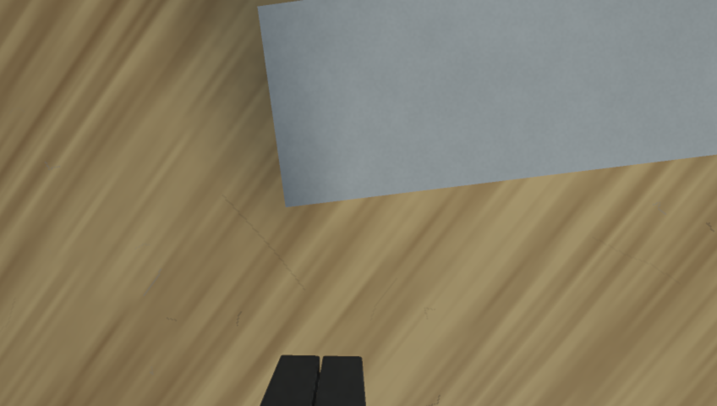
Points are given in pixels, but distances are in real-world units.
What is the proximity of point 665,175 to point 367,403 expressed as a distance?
110 mm

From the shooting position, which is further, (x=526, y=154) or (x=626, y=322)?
(x=626, y=322)

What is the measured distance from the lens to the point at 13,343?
0.15 m

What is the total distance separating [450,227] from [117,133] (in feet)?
0.33

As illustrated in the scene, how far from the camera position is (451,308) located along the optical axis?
147 millimetres

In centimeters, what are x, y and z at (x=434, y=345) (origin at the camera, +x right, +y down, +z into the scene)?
(2.3, 4.3, 14.8)

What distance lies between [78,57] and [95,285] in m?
0.07

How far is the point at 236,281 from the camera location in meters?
0.15

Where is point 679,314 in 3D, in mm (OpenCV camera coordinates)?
(95, 33, 145)

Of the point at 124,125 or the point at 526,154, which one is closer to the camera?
the point at 526,154

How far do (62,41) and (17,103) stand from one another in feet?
0.07

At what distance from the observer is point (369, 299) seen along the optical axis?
5.78 inches

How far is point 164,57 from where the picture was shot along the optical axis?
5.56 inches

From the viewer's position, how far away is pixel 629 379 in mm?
148

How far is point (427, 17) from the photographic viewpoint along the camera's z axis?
106 mm

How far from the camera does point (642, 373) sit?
0.15 meters
